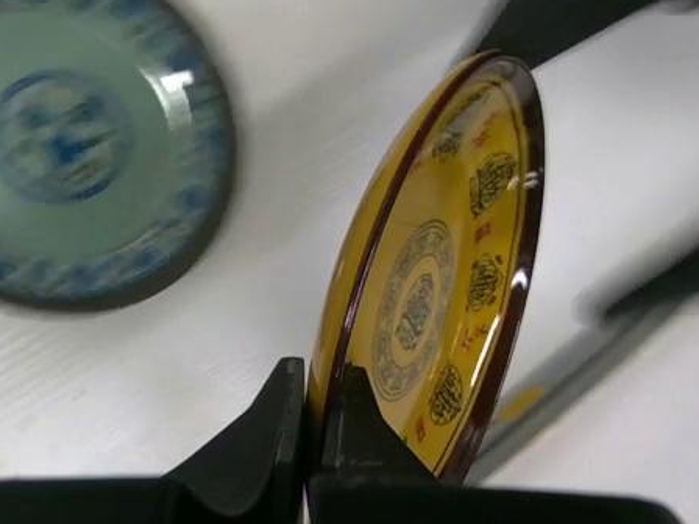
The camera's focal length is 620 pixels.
**Kindly provide the distance between point column 518, row 351 and point column 194, row 424. Use m. Answer in JSON.**
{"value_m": 0.221}

**between point column 498, row 95 and point column 283, row 456 which is further from camera
Answer in JSON.**
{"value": "point column 498, row 95"}

**Which sits further from the lens, point column 220, row 465 or point column 518, row 351? Answer in JSON.**
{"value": "point column 518, row 351"}

**What depth would a depth sensor at the camera report for point column 219, row 11 in m? Answer in JSON.**
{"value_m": 0.297}

**What is the depth value of point column 194, row 424 in m? Answer in JSON.**
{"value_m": 0.324}

**How far apart, point to point, are point column 219, row 11 and point column 283, row 456 in m? Answer in JSON.**
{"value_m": 0.261}

**How far does point column 656, row 442 sit from point column 498, row 95 in m? Answer in JSON.**
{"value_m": 0.424}

